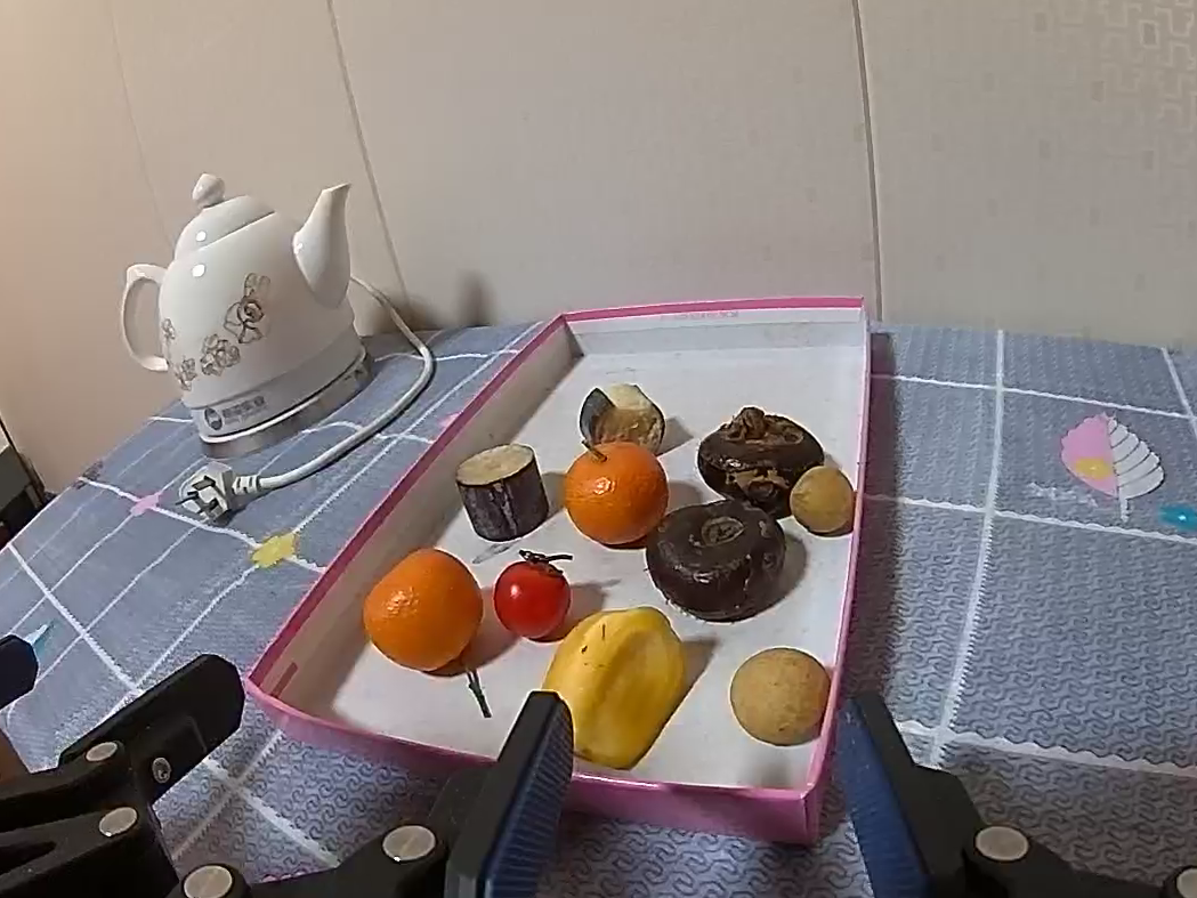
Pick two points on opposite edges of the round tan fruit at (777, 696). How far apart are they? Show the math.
Physical size ≈ 2.7 cm
Opposite edges: (766, 743), (790, 648)
Apparent size = √((790 - 766)² + (743 - 648)²) = 98 px
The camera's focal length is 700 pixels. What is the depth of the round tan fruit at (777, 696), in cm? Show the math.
Distance from the camera = focal length × physical size / apparent size = 700 × 2.7 / 98 = 19.3 cm
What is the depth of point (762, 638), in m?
0.225
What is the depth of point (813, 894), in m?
0.154
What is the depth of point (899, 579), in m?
0.239
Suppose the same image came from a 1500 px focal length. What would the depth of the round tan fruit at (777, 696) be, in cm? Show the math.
Distance from the camera = focal length × physical size / apparent size = 1500 × 2.7 / 98 = 41.3 cm
